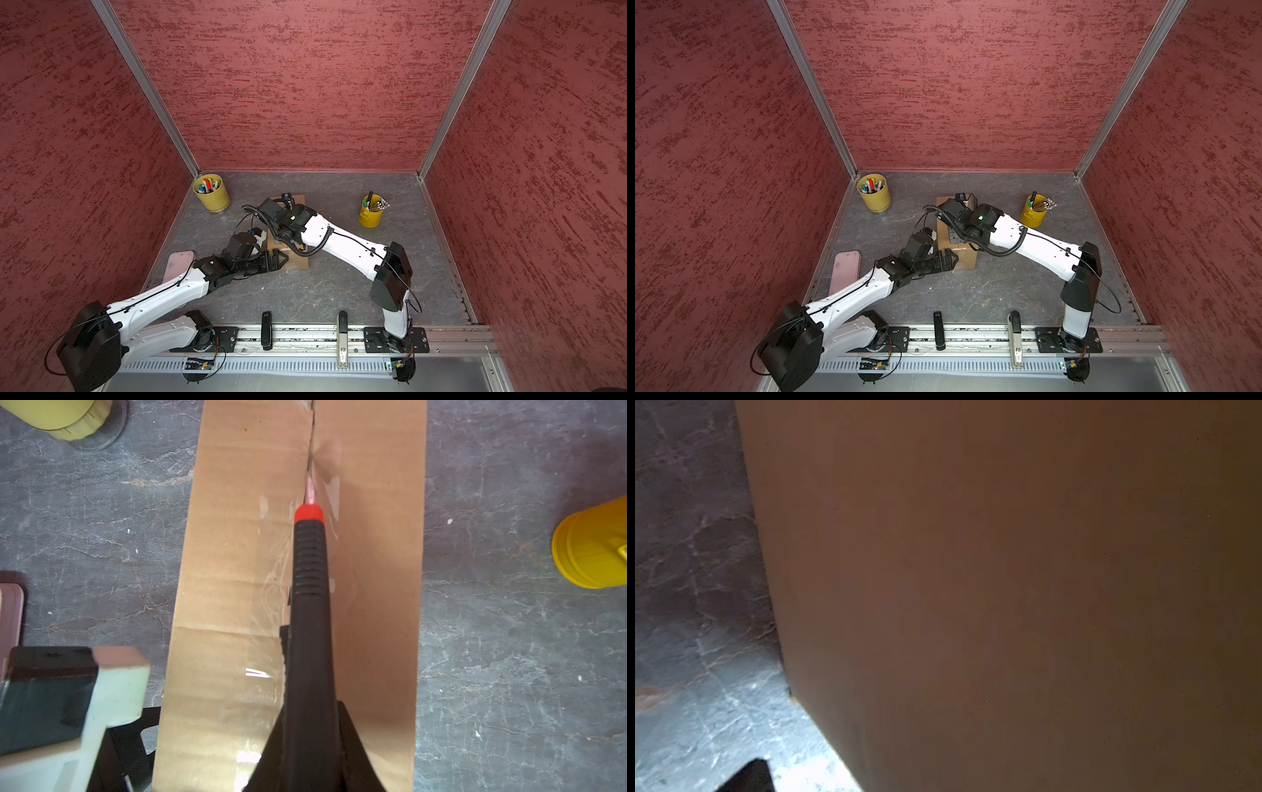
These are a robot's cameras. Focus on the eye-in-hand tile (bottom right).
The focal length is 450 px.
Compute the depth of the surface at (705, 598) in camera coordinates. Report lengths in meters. I'd say 0.152 m.
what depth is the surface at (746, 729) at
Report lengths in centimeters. Somewhere near 16.2 cm.
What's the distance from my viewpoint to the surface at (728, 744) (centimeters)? I'd say 16.0 cm.
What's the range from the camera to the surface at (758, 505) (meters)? I'd say 0.150 m.
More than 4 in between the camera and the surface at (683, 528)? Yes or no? Yes.
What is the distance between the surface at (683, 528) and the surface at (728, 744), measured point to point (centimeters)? It comes to 6.4 cm.
